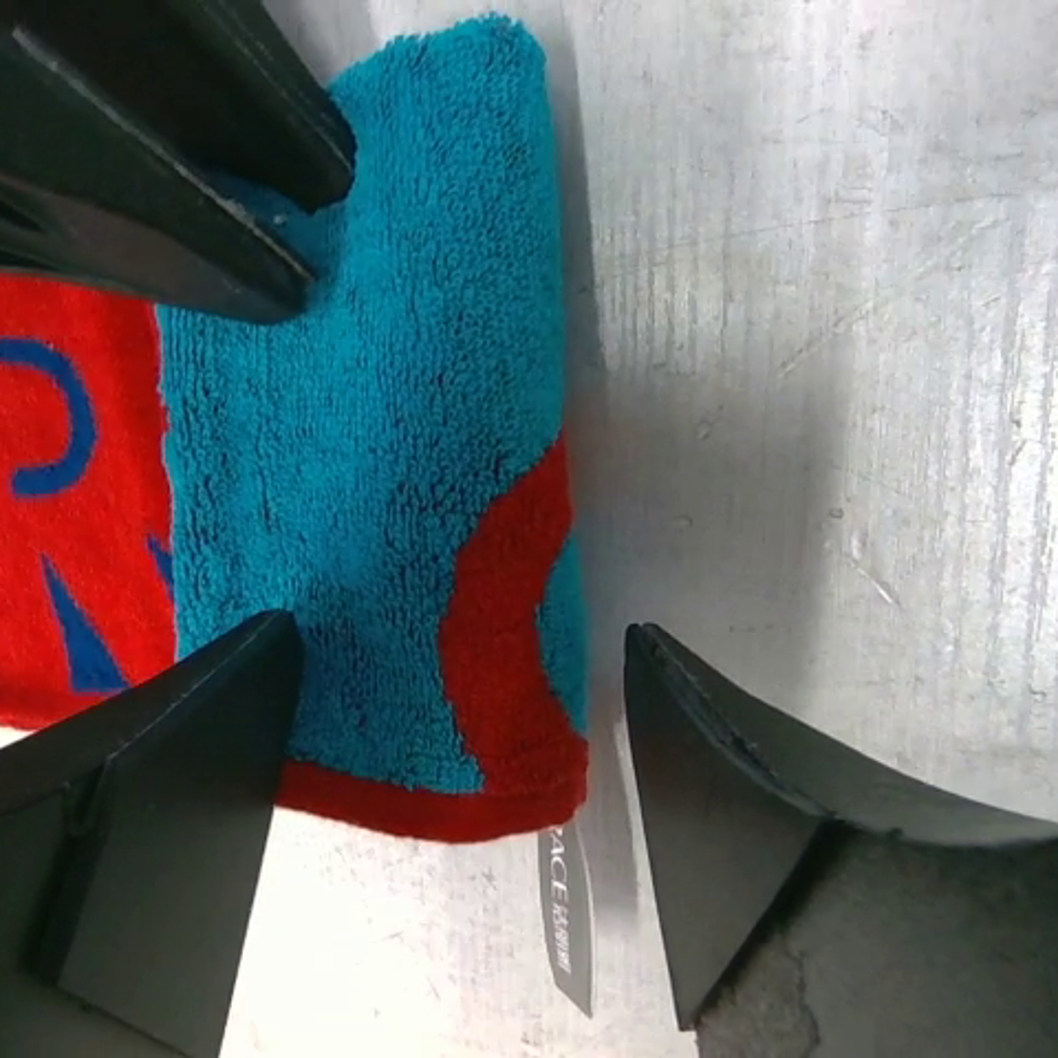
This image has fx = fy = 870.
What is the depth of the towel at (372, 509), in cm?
15.0
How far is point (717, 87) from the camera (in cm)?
13.9
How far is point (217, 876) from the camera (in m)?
0.11
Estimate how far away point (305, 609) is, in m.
0.15
